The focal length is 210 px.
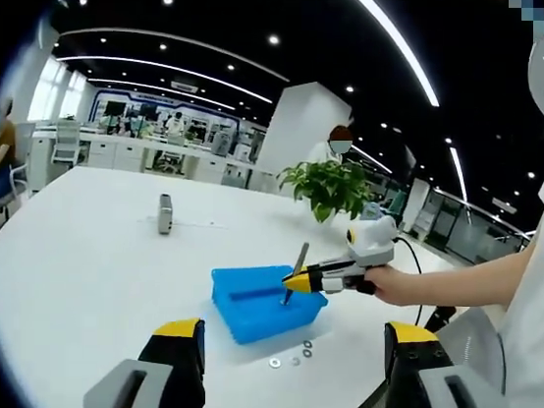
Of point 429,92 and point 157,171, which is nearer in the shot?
point 429,92

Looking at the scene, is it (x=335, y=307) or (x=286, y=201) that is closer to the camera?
(x=335, y=307)

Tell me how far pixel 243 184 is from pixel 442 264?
11.294 ft

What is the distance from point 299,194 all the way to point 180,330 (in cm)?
80.7

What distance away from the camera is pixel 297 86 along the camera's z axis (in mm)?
3170

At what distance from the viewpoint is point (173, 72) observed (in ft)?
12.436

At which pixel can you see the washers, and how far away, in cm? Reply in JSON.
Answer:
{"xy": [294, 361], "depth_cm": 22.6}

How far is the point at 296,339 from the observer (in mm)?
270

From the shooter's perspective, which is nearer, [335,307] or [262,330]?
[262,330]

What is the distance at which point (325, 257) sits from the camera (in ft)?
2.055

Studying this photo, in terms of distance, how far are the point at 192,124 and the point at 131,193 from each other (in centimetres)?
504.0

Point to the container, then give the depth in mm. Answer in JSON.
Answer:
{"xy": [256, 297], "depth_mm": 347}

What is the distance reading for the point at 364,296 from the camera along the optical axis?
1.461 feet

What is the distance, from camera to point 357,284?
0.285 m

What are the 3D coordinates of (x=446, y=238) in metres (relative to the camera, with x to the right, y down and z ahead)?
(4.437, 0.796, 3.878)

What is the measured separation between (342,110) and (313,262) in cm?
320.2

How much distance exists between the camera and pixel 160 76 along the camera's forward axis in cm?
398.1

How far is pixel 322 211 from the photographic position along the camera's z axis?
784 mm

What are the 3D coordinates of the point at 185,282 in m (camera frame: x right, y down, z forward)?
(-0.158, 0.135, 0.328)
